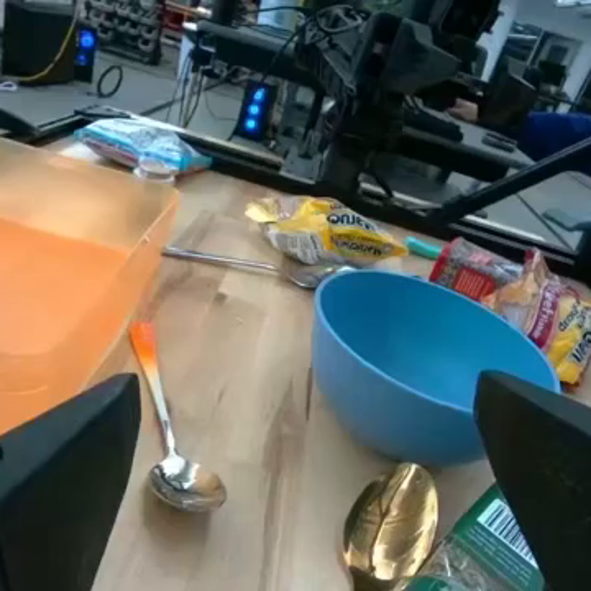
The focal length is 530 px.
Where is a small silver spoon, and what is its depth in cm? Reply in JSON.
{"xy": [186, 485], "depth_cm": 24.5}
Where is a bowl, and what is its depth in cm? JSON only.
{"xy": [409, 339], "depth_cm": 39.0}
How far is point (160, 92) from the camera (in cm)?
490.5
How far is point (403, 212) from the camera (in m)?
0.732
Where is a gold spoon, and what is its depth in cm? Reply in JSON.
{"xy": [394, 514], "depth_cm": 24.4}
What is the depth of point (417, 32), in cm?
47.1
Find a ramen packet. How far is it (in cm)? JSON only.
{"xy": [314, 229], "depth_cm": 51.0}
